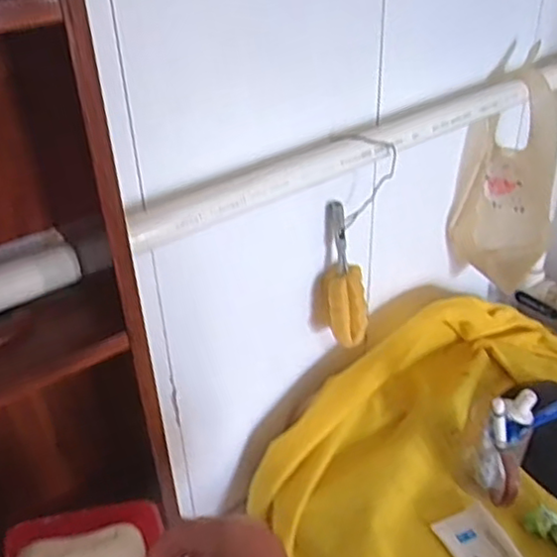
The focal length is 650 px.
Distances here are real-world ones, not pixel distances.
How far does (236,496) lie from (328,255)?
32.3cm

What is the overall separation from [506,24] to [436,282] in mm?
364

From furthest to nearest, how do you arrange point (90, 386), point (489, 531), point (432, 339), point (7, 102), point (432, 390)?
point (432, 339) → point (432, 390) → point (489, 531) → point (90, 386) → point (7, 102)

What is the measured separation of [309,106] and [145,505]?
464mm

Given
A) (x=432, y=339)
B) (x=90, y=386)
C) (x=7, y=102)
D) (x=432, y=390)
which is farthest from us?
(x=432, y=339)

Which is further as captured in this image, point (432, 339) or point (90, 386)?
point (432, 339)

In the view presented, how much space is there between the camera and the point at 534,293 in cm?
105.4

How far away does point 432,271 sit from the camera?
3.214ft

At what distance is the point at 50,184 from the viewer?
19.72 inches

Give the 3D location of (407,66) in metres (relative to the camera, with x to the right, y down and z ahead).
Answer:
(0.173, -0.281, 0.875)

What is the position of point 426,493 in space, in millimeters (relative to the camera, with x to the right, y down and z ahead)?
(171, 249, 742)

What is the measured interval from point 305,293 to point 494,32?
42.6 cm

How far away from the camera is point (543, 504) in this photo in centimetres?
71.9

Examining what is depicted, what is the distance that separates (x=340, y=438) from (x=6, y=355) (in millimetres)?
437

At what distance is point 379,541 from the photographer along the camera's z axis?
2.302ft

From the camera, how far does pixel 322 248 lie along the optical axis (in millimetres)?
780

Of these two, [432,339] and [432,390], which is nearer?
[432,390]

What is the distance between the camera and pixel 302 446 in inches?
31.60

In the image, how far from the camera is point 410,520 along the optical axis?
714 millimetres

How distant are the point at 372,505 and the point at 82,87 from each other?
0.55m

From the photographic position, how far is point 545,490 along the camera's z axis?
751 millimetres

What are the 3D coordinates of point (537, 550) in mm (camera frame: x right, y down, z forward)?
(273, 288, 674)
